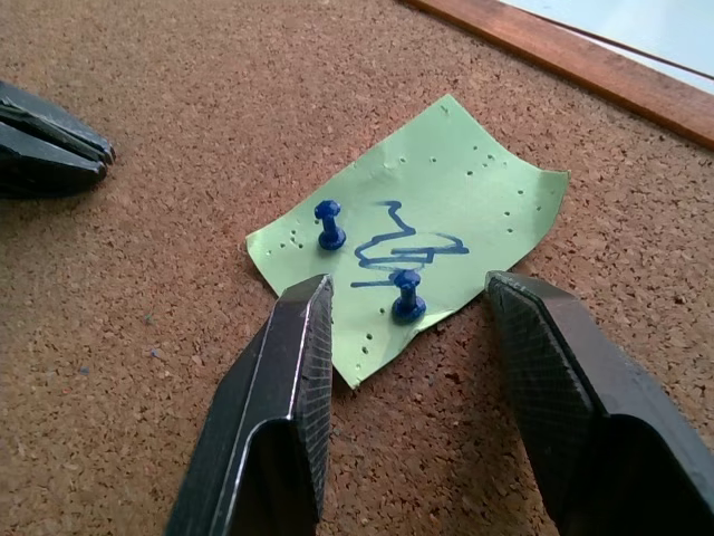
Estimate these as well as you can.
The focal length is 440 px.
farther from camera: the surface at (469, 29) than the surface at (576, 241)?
Yep.
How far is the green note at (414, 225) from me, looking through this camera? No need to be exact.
Estimated at 12 cm.
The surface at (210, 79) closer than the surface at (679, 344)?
Nope.
